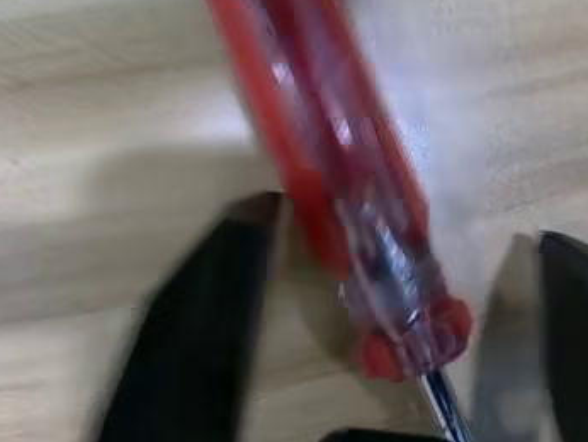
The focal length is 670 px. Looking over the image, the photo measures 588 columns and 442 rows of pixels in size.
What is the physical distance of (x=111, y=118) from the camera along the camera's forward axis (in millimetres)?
133

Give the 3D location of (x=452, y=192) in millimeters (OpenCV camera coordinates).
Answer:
(32, -6, 132)

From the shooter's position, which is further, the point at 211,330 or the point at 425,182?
the point at 425,182

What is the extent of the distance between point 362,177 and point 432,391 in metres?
0.041

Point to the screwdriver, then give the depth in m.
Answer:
[325,113], 0.107 m

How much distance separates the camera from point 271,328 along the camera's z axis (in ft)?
0.433

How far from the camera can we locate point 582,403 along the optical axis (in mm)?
98

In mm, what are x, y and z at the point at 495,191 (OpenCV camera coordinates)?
(40, -6, 132)

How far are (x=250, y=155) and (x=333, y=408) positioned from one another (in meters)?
0.052

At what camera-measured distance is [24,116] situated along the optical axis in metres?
0.133

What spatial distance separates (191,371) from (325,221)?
0.036 meters

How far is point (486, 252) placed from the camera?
0.131m

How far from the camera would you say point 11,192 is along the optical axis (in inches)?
5.23

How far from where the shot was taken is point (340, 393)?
13.2 cm

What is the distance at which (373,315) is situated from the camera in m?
0.111

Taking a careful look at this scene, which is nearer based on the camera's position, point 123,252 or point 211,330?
point 211,330

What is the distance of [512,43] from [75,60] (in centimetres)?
8.6

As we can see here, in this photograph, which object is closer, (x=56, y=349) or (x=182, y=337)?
(x=182, y=337)
